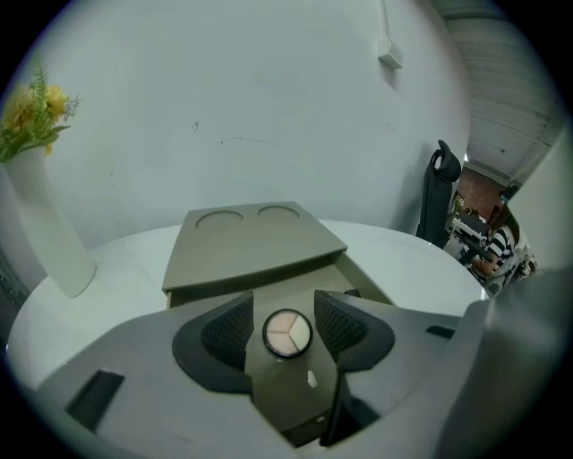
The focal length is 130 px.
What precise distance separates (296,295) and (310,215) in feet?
0.52

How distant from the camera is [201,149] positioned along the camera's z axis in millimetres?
240

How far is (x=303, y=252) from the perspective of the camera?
174 millimetres

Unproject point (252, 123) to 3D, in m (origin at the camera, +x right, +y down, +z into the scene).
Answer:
(-0.073, -0.224, 0.246)

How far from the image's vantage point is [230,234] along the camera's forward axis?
0.19m

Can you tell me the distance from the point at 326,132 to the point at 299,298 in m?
0.38

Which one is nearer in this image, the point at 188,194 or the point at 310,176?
the point at 188,194

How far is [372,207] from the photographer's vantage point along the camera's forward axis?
0.50 meters

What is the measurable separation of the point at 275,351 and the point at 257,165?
336 mm

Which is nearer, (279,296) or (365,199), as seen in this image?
(279,296)

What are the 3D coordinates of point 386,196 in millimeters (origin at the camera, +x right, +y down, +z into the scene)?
(437, -130, 502)

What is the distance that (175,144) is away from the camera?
21.4cm

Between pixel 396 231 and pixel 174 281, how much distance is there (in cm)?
52.4

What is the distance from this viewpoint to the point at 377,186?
45.4cm

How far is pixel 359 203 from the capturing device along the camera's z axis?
1.524 ft

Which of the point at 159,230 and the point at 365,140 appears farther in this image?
the point at 365,140

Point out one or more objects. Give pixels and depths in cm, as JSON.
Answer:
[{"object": "small round compact", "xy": [286, 333], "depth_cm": 10.7}]

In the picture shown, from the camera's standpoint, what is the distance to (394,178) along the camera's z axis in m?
0.47
